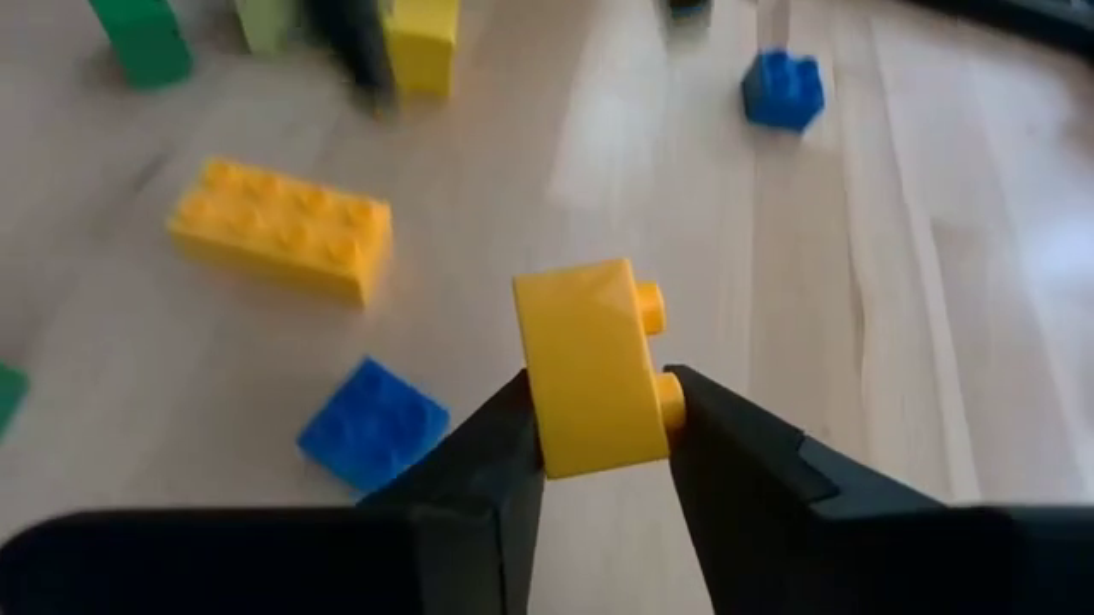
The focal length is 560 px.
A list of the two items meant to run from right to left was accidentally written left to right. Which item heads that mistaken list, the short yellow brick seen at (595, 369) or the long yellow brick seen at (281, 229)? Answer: The long yellow brick.
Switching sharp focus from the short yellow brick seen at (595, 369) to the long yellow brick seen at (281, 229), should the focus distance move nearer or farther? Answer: Farther.
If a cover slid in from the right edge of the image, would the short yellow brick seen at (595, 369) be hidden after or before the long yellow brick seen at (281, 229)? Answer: Before.
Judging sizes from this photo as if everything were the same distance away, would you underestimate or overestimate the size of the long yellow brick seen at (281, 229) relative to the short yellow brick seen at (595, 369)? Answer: Underestimate.
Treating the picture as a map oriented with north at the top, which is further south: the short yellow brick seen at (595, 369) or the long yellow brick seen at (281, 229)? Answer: The short yellow brick.
